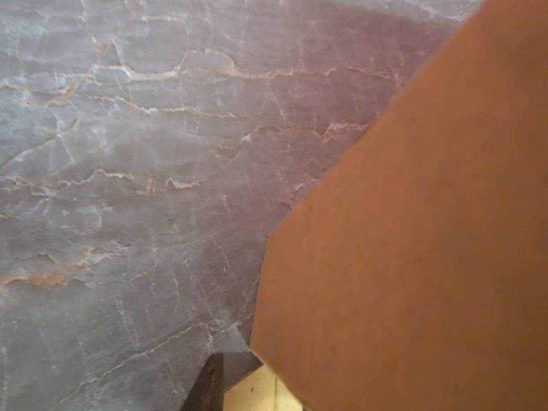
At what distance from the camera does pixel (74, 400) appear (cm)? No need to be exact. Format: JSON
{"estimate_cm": 12}
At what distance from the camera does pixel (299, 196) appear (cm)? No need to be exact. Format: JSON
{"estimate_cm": 16}
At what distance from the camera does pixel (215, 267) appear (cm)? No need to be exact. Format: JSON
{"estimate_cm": 15}
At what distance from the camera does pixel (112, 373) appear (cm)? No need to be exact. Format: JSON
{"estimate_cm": 13}
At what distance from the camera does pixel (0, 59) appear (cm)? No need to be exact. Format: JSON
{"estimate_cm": 15}
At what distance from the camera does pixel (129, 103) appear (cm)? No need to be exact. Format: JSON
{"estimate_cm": 16}
